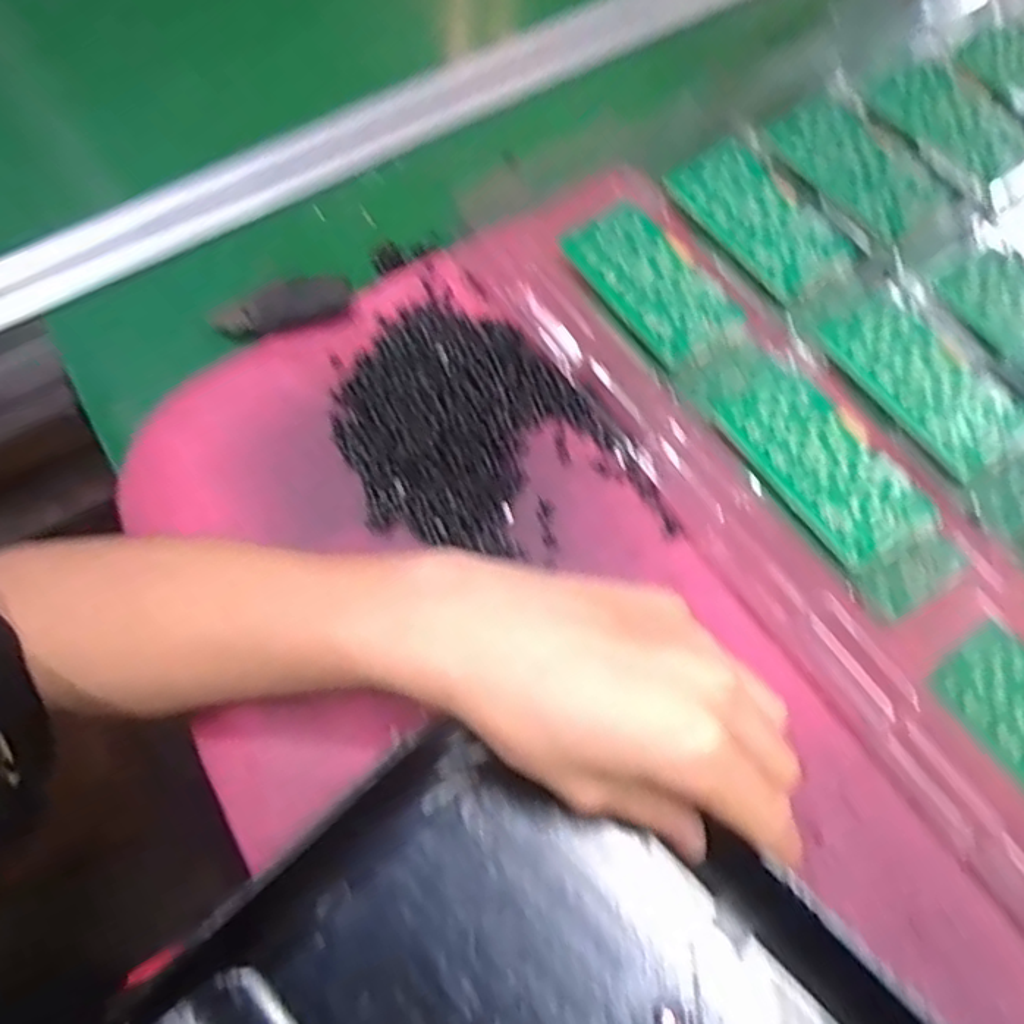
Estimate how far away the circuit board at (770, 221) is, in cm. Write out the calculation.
Edges: (696, 155), (830, 282)
Real span ≈ 9.3 cm
Span in the image = sqrt((830 - 696)^2 + (282 - 155)^2) = 185 px
Focal length ≈ 840 px
Distance = focal length * real span / span in the image = 840 * 9.3 / 185 = 42.2 cm
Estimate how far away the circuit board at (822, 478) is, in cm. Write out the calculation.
Edges: (731, 369), (901, 549)
Real span ≈ 10.7 cm
Span in the image = sqrt((901 - 731)^2 + (549 - 369)^2) = 248 px
Distance = focal length * real span / span in the image = 840 * 10.7 / 248 = 36.2 cm
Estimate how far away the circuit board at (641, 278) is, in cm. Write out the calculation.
Edges: (590, 219), (711, 351)
Real span ≈ 8.7 cm
Span in the image = sqrt((711 - 590)^2 + (351 - 219)^2) = 179 px
Distance = focal length * real span / span in the image = 840 * 8.7 / 179 = 40.8 cm
